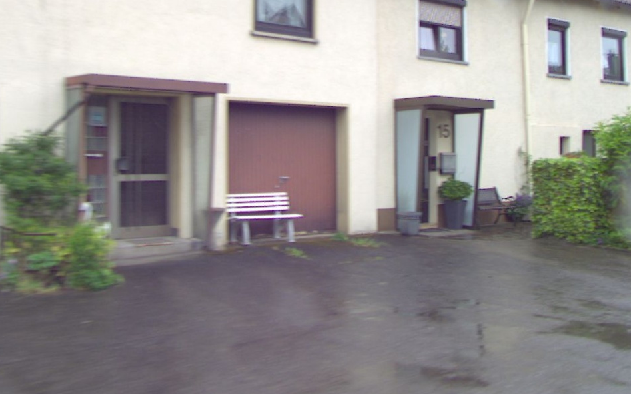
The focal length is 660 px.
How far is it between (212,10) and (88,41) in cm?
208

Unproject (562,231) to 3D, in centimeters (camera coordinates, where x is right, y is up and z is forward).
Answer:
(408, -54, 1167)

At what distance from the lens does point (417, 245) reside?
10.5m

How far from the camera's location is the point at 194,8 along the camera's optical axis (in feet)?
31.9

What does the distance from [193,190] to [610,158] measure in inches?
273

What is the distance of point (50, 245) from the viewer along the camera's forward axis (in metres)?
7.47

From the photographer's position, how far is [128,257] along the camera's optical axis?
28.7 feet

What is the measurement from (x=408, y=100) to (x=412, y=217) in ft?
6.87

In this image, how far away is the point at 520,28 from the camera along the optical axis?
580 inches

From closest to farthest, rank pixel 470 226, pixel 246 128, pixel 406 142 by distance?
1. pixel 246 128
2. pixel 406 142
3. pixel 470 226

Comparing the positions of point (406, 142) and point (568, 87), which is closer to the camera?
point (406, 142)

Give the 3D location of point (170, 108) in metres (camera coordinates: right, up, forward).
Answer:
(-2.20, 1.30, 9.79)

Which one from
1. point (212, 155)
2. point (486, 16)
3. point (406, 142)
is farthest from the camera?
point (486, 16)

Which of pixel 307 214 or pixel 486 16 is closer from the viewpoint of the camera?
pixel 307 214

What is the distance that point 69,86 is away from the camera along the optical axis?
841cm

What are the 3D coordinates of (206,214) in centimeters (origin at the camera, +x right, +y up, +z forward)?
(-162, -25, 968)

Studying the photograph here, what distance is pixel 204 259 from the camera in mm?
8814

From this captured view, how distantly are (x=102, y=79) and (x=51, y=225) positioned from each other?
203 cm

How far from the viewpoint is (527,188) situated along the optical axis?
1483 centimetres

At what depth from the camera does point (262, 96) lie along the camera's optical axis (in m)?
10.6

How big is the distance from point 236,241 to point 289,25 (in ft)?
11.5

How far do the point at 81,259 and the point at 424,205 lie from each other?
293 inches

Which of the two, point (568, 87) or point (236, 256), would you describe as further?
point (568, 87)
